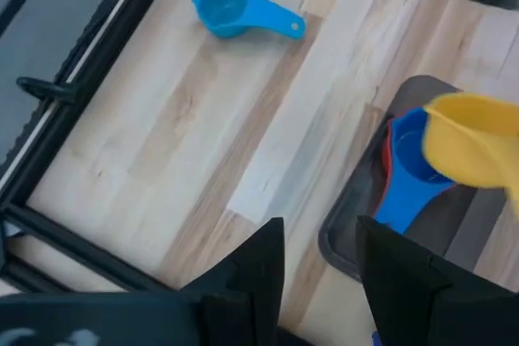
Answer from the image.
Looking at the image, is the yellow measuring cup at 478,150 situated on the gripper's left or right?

Hmm, right.

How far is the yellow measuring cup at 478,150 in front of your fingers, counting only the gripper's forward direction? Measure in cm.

Roughly 9.0 centimetres.

